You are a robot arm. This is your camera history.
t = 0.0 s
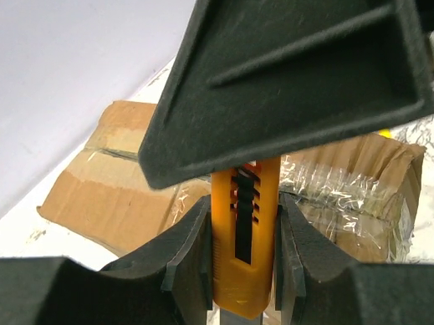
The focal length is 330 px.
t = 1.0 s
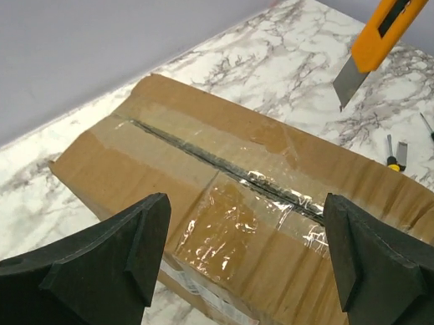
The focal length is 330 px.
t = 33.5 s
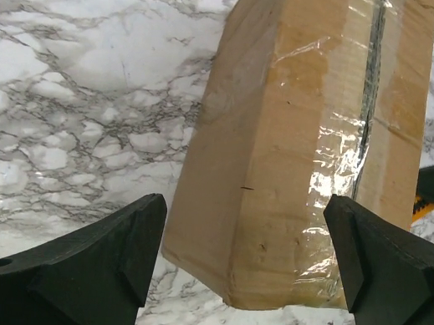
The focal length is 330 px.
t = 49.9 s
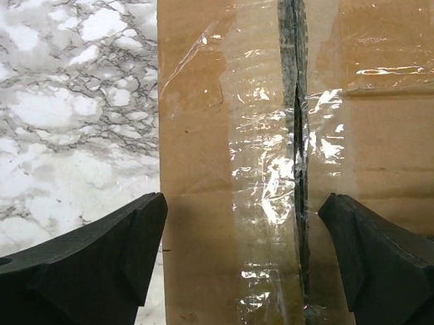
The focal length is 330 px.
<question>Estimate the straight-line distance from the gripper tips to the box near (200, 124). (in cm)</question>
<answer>4.5</answer>
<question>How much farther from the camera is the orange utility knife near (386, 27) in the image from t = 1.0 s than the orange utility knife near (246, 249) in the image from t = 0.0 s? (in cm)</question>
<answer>8.5</answer>
